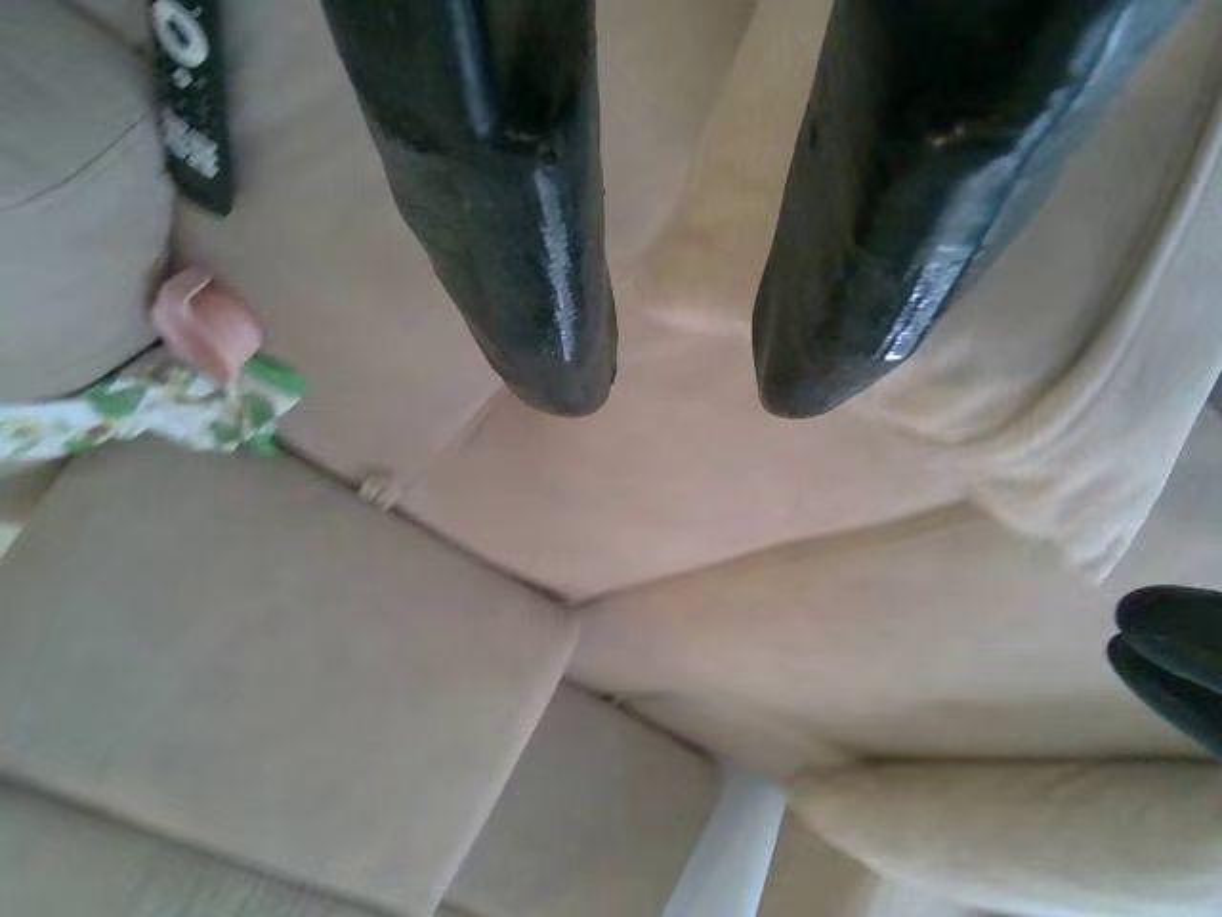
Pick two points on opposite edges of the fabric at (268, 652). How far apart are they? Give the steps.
Physical size ≈ 41.1 cm
Opposite edges: (199, 842), (331, 484)
Size in pixels = √((331 − 199)² + (842 − 484)²) = 382 px
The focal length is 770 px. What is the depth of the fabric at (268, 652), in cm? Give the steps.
Depth = focal length × physical size / size in pixels = 770 × 41.1 / 382 = 82.8 cm
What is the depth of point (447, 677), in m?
0.899
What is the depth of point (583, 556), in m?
0.829
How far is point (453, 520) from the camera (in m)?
0.854
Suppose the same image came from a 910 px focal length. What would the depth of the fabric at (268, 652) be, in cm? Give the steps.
Depth = focal length × physical size / size in pixels = 910 × 41.1 / 382 = 97.9 cm
